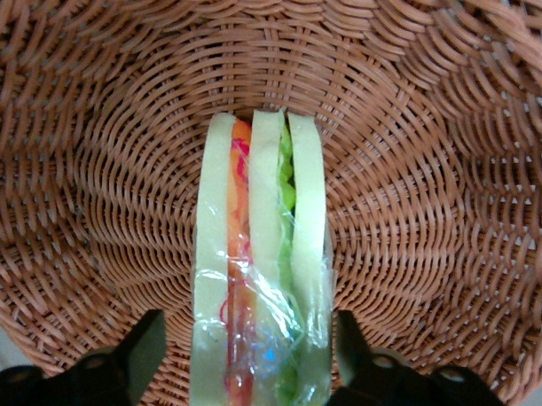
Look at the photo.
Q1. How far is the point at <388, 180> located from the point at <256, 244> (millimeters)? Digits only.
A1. 81

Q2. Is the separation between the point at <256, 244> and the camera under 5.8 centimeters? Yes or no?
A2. no

